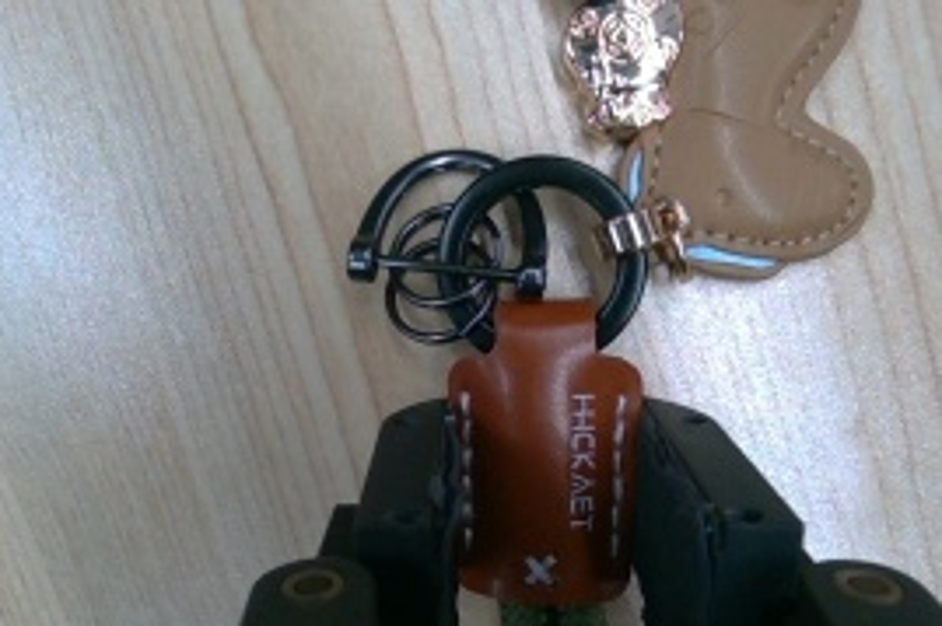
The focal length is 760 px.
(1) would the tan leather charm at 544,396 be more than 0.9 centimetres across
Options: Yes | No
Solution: Yes
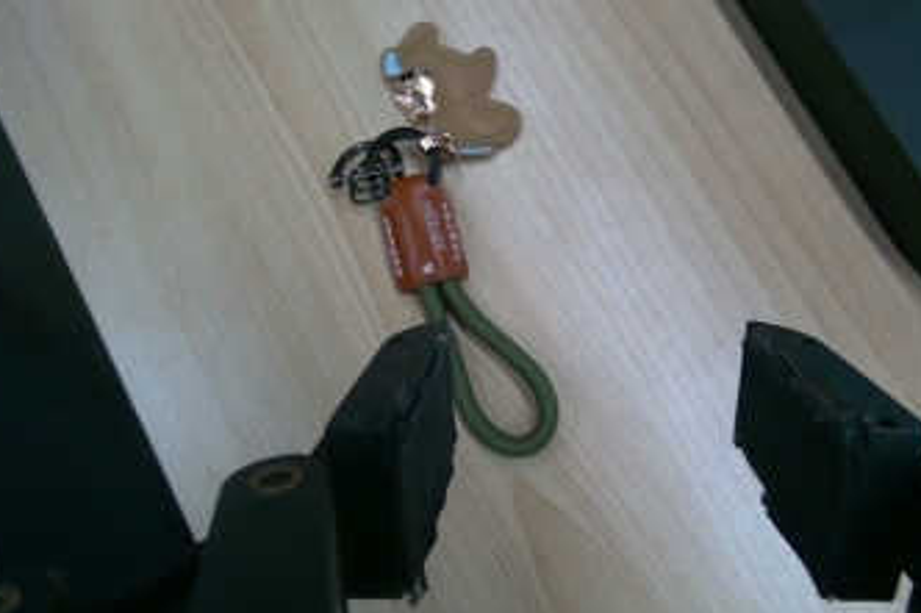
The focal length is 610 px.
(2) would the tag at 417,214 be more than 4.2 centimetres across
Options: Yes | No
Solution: No
